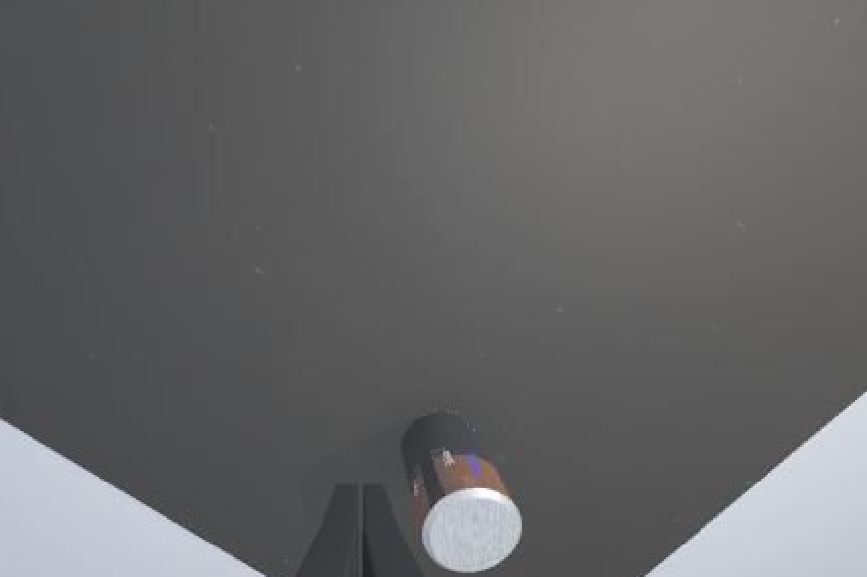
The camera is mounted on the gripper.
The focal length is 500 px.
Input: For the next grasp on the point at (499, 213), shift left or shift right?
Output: Should be right.
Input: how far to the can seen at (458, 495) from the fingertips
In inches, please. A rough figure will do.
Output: Something like 9 in.
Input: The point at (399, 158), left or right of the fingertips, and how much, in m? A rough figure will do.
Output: Around 0.03 m to the right.
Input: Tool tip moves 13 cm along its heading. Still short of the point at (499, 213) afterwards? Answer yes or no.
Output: yes
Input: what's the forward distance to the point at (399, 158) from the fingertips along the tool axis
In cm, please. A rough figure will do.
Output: 28 cm ahead.
